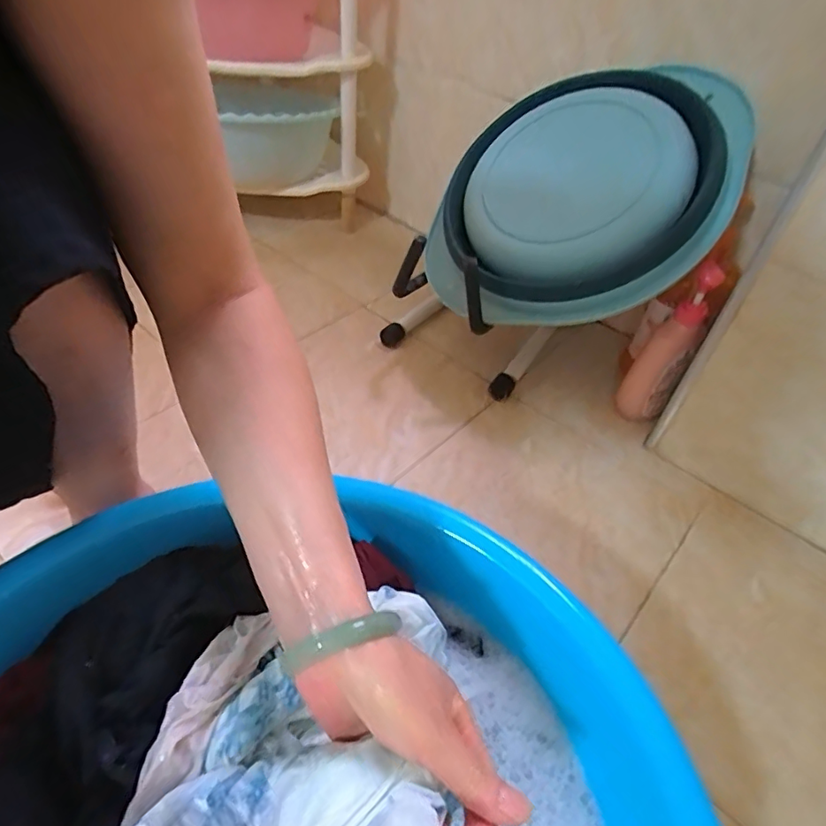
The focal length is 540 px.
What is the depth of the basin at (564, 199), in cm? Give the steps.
Endpoints: (441, 201), (740, 199)
Actual size: about 37.0 cm
Size in the image = sqrt((740 - 441)^2 + (201 - 199)^2) = 299 px
Distance from the camera = focal length * actual size / size in the image = 540 * 37.0 / 299 = 66.8 cm
